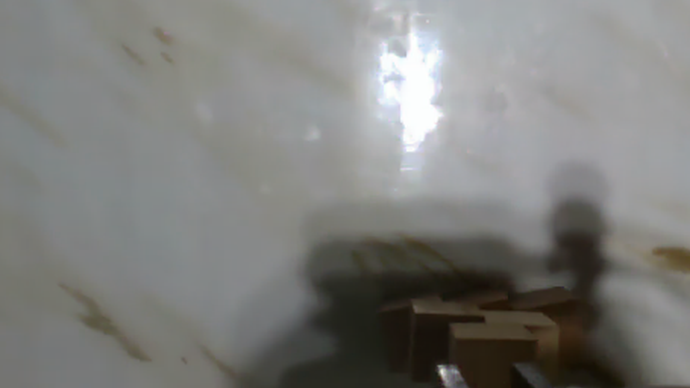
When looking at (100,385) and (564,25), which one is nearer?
(564,25)

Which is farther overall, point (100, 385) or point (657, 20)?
point (100, 385)

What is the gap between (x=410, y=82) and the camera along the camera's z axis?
331 millimetres

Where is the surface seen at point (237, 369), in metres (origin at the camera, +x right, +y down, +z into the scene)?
(-0.054, 0.088, 0.343)

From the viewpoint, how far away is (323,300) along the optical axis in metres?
0.34

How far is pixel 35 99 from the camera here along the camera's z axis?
0.34 metres

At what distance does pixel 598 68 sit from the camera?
327 mm

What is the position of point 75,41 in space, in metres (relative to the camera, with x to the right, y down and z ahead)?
(-0.129, -0.073, 0.338)

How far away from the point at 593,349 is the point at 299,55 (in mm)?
204

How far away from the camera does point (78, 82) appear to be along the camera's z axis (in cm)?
33.9

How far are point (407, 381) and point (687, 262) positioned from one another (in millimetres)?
149

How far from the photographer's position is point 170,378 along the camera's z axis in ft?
1.13

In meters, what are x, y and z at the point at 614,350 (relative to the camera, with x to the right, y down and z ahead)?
(0.133, 0.078, 0.333)

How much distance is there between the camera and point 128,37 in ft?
1.10

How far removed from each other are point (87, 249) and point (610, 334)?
262 mm

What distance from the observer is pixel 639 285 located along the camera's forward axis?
33.1 centimetres

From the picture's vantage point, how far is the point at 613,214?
0.33 meters

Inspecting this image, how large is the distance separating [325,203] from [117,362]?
0.434 feet

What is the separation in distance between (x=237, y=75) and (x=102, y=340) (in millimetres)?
148

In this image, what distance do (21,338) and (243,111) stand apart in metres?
0.16
